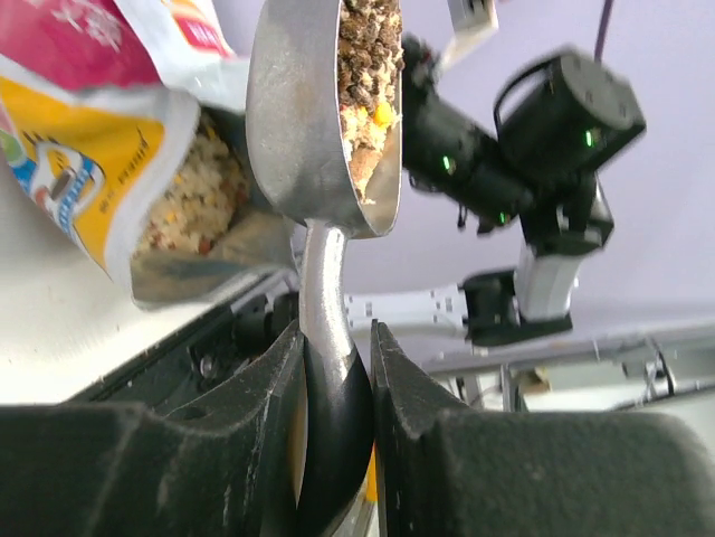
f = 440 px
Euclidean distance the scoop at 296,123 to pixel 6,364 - 0.377 m
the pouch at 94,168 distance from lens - 0.299 m
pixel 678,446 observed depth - 0.032 m
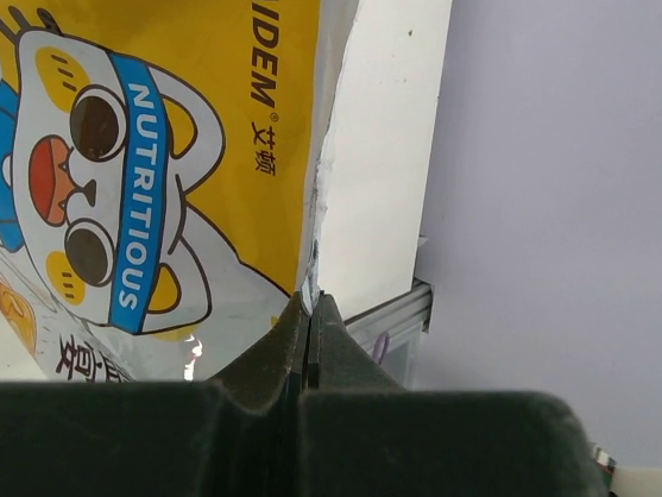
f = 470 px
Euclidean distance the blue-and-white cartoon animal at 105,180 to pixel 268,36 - 0.083 m
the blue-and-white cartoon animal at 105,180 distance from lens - 0.170 m
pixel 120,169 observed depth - 0.166 m
